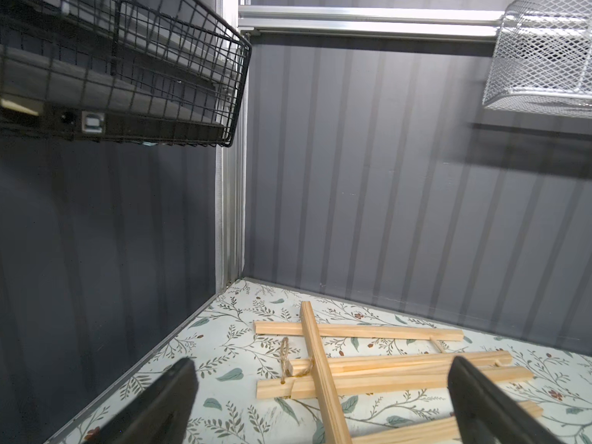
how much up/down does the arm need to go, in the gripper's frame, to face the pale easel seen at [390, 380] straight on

Down: 22.0 centimeters.

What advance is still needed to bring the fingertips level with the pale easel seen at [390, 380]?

14.1 centimeters.

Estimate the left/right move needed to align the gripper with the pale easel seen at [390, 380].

Right: 8.7 centimeters.

